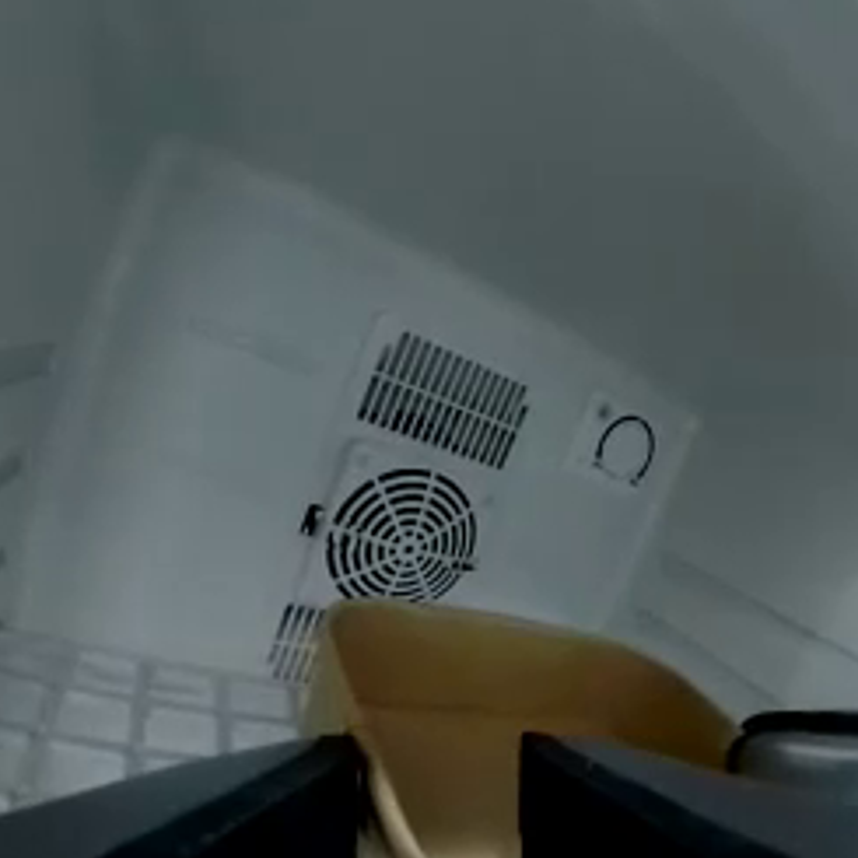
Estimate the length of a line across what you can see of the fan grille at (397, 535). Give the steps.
Actual size ≈ 7.7 cm
Edge pixels: (327, 535), (474, 535)
Size in the image = 474 - 327 = 147 px
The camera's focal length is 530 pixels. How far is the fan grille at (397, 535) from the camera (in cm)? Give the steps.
Depth = focal length · actual size / size in the image = 530 · 7.7 / 147 = 27.8 cm
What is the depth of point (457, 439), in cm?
27.3
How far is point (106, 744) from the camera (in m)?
0.168
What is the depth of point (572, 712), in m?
0.176
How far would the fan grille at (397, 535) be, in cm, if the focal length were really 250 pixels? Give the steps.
Depth = focal length · actual size / size in the image = 250 · 7.7 / 147 = 13.1 cm
